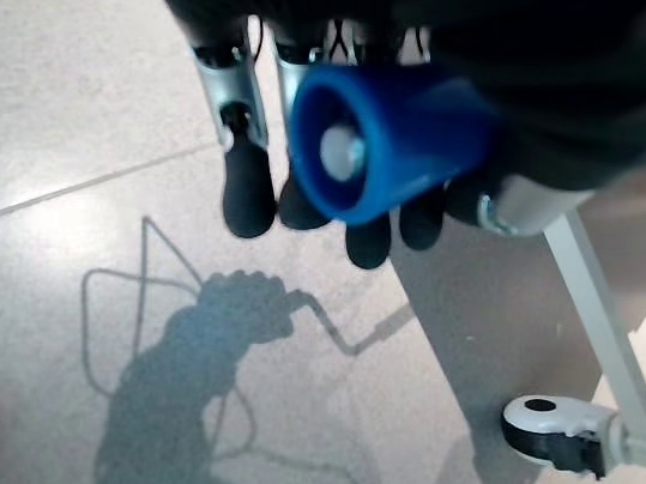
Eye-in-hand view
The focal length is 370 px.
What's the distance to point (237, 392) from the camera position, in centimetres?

39.9cm or so.

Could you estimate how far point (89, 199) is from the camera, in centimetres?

Estimated at 37.3cm.

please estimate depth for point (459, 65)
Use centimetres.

Point (459, 65) sits about 6.4cm away.

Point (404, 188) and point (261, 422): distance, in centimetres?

Estimated: 39.4cm.

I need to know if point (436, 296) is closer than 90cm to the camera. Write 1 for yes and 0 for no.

1

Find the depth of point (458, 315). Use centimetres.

The camera is 54.8cm from point (458, 315).

